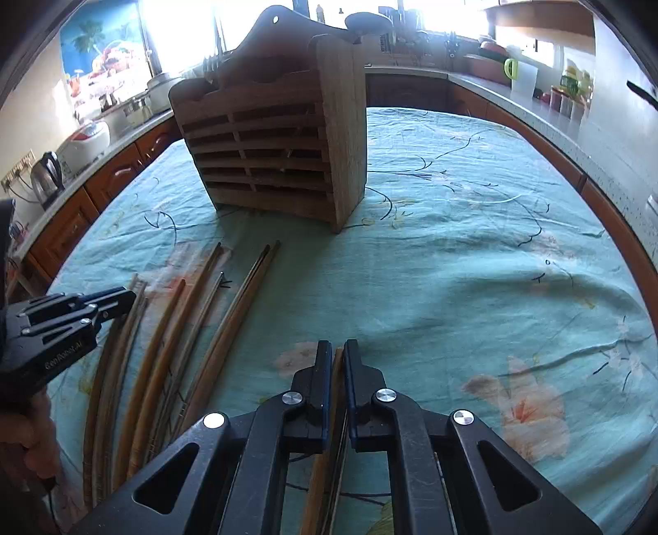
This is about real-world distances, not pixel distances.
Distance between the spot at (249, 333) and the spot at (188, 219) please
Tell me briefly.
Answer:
approx 165 mm
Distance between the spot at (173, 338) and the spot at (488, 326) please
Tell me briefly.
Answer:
approx 194 mm
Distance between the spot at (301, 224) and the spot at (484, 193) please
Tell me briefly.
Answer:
approx 176 mm
